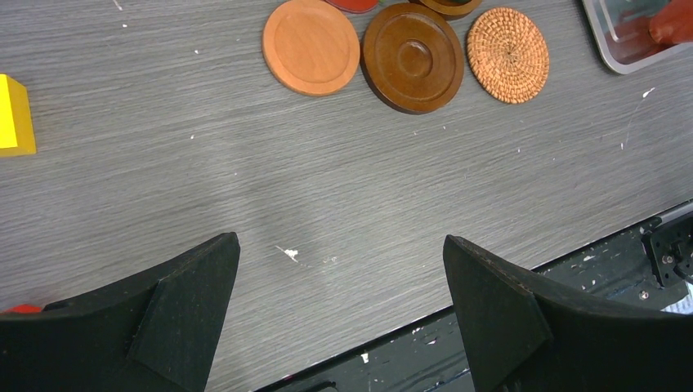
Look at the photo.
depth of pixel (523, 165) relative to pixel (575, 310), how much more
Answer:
321mm.
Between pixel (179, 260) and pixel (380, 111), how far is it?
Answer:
267mm.
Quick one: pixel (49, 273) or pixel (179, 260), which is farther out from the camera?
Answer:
Pixel (49, 273).
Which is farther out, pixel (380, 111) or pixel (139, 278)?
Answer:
Pixel (380, 111).
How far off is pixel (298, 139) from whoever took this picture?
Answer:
315mm.
